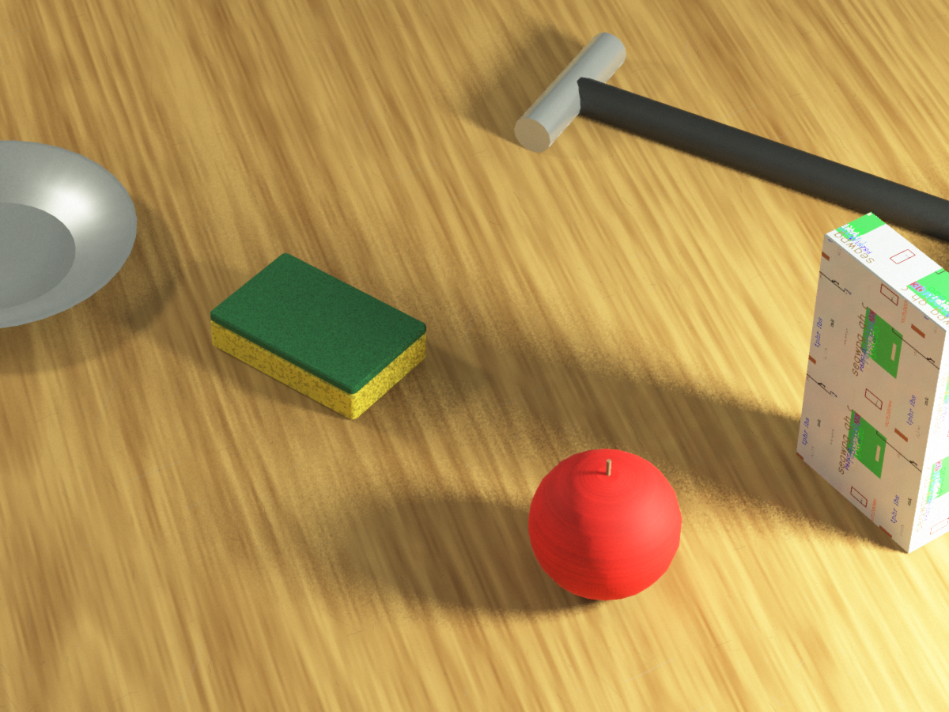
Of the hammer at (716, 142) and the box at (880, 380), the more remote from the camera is the hammer.
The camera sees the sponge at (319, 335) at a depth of 1.6 m.
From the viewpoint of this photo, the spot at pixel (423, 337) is 1.7 m away.
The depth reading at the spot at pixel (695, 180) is 1.8 m.
